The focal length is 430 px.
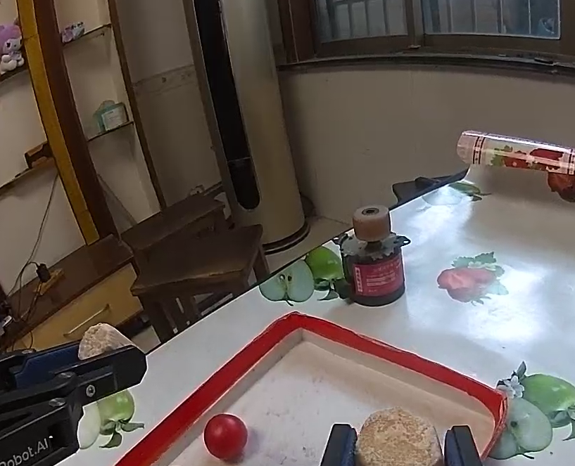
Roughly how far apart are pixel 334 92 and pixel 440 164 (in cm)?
61.6

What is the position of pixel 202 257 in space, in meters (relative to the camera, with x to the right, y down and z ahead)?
(-0.247, 0.063, 1.241)

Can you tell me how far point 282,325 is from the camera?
0.369 m

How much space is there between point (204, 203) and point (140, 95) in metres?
0.812

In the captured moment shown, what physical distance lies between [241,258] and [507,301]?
34.88 inches

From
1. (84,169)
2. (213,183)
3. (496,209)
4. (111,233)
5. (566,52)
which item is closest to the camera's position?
(496,209)

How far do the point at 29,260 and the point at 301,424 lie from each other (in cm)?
201.9

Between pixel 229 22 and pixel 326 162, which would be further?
pixel 326 162

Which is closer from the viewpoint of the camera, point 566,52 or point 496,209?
point 496,209

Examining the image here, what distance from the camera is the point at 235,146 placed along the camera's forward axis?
1956 mm

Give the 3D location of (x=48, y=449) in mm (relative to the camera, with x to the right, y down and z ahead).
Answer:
(-84, 63, 115)

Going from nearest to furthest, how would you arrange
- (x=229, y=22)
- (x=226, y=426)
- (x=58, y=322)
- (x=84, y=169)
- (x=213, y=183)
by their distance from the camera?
(x=226, y=426) → (x=58, y=322) → (x=229, y=22) → (x=84, y=169) → (x=213, y=183)

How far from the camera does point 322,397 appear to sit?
1.031 ft

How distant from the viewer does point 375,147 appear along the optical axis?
6.004 feet

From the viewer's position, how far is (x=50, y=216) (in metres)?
1.880

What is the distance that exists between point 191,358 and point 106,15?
1.904m

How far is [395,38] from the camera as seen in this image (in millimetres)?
1650

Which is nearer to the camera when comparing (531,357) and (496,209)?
(531,357)

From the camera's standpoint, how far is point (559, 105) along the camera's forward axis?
1.090m

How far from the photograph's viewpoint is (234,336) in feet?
1.302

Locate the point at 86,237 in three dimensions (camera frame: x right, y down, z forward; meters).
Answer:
(-1.002, -0.028, 1.988)

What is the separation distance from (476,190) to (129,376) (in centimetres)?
52.4

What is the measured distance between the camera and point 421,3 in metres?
1.503
